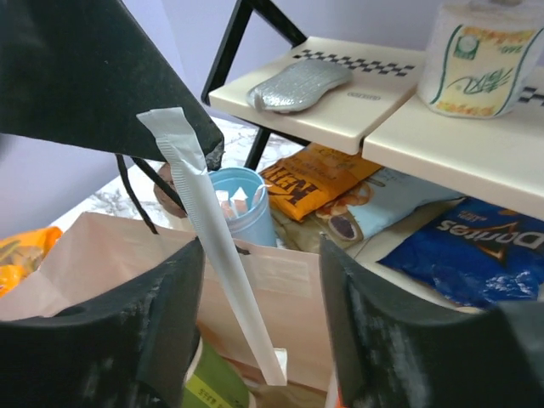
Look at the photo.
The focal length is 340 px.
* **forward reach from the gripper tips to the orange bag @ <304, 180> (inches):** 12
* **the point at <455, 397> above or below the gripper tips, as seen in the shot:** below
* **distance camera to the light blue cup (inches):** 16
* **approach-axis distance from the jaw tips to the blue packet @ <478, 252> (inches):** 5
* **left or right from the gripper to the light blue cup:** left
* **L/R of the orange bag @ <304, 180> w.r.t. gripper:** right
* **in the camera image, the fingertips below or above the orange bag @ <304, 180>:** below
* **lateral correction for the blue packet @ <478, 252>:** right
